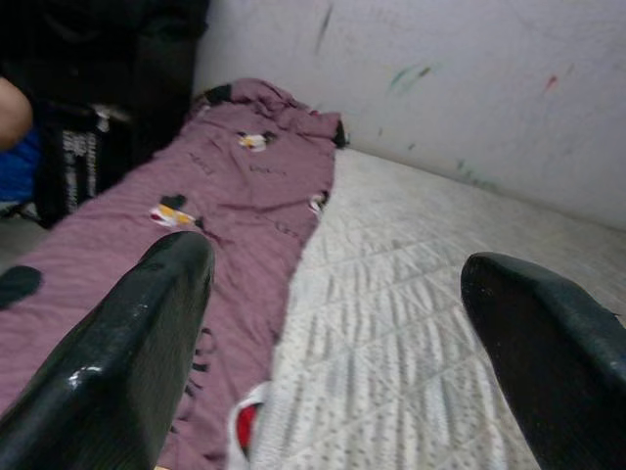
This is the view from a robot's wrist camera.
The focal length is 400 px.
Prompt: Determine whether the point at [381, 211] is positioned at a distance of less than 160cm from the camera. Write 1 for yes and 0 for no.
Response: 1

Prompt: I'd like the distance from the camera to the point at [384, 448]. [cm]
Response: 48.2cm

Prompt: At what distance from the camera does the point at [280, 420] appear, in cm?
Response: 48.1cm

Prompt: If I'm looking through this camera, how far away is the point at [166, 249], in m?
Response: 0.084m

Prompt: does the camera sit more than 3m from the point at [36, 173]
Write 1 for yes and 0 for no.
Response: 0

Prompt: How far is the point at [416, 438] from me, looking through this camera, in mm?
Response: 504mm

